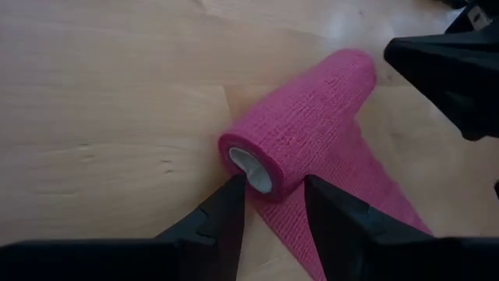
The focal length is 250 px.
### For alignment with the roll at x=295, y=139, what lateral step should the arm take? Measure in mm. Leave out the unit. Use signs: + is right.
8

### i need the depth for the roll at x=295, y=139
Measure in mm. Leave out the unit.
104

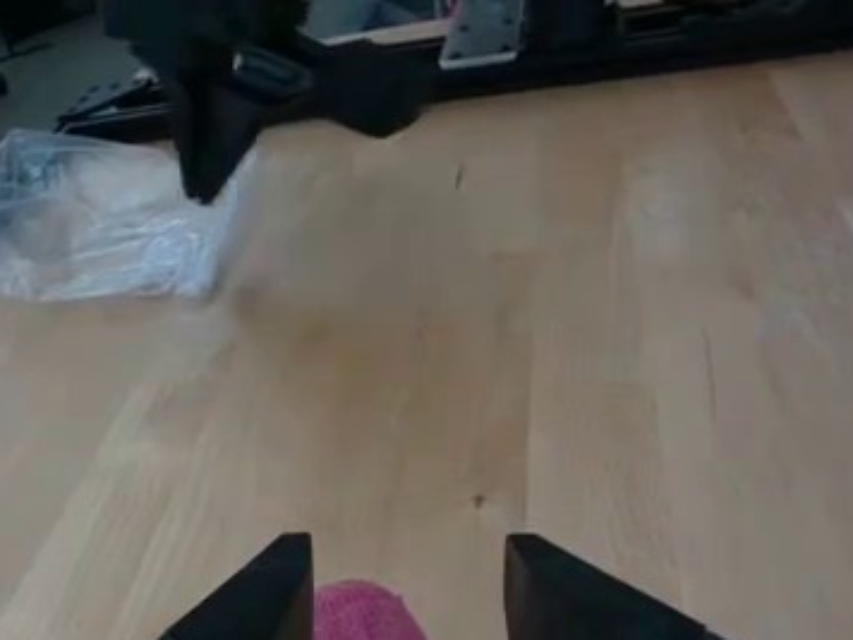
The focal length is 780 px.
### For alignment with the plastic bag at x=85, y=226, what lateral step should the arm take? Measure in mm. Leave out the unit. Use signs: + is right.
-170

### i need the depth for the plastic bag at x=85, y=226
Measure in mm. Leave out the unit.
484

